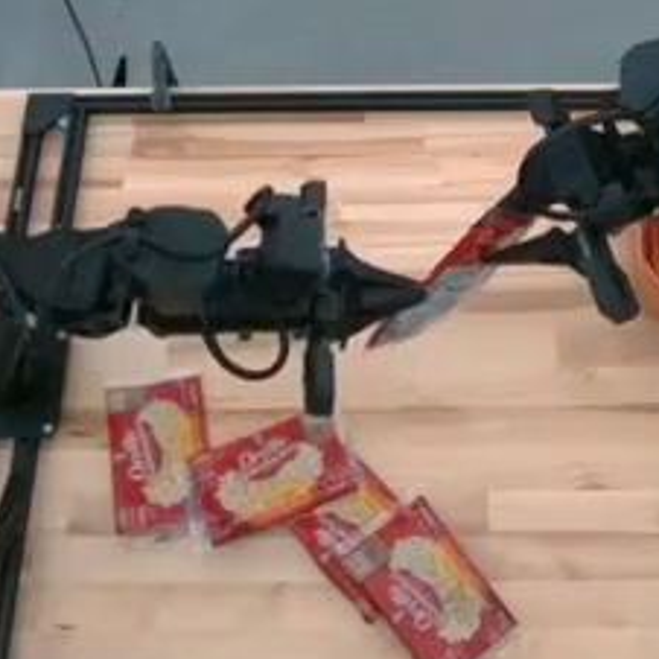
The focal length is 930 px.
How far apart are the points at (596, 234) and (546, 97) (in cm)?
11.0
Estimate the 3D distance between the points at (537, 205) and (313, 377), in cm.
22.2
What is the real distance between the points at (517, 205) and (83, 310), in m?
0.328
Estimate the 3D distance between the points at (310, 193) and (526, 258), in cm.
17.4
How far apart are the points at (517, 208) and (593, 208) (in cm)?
11.2
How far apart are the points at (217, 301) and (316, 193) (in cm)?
11.6
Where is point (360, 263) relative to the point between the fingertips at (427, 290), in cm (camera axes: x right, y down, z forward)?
-5.1, -2.1, -0.9
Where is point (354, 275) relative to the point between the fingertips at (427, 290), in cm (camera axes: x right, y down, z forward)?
-5.6, -1.2, -1.4
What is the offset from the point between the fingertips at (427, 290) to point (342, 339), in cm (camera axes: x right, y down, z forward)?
-6.4, 3.6, -2.1
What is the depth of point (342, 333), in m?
0.690
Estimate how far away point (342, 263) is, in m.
0.694
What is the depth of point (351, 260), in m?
0.704
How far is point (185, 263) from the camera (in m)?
0.603
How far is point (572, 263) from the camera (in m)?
0.668
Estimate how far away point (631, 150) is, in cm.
65.6
